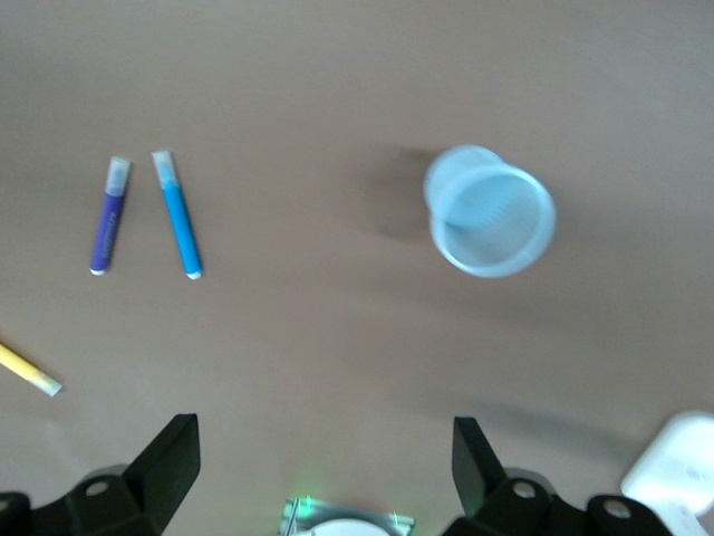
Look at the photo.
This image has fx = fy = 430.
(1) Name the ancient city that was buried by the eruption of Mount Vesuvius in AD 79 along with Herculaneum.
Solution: Pompeii
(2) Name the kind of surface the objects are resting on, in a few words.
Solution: A plain, smooth greyish-beige surface
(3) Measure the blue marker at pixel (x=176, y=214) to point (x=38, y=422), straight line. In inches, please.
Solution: 15.2 inches
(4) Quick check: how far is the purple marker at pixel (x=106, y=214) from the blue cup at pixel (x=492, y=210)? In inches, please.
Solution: 15.1 inches
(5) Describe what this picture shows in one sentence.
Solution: A robot gripper's two black fingers reach in from the bottom edge over a plain surface holding a translucent light blue cup, a few colourful markers and a white object at the right edge.
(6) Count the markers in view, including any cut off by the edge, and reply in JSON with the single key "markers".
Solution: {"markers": 3}
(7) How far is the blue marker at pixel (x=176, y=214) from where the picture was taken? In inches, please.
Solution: 16.9 inches
